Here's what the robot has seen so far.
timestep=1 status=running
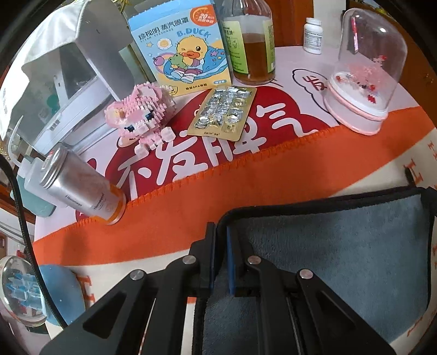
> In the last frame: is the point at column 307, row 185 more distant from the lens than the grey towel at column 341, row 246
Yes.
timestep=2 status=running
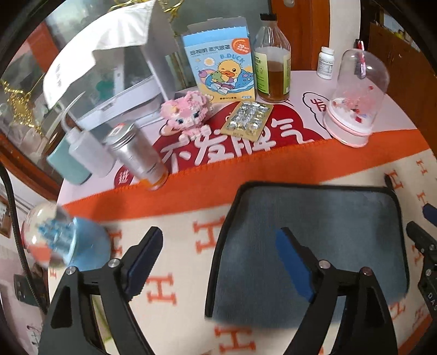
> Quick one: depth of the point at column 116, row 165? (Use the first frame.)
About 229 mm.
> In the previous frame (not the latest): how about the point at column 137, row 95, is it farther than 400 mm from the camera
No.
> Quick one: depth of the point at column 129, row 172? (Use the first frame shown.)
About 215 mm.
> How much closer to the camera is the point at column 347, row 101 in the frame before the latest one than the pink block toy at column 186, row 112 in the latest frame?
114 mm.
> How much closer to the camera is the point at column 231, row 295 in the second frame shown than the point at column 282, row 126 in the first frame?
42 mm.
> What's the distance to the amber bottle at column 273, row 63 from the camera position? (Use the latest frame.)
About 238 mm.
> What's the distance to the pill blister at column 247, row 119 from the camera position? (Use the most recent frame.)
About 300 mm.
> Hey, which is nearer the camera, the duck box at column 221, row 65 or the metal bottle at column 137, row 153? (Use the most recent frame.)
The metal bottle.
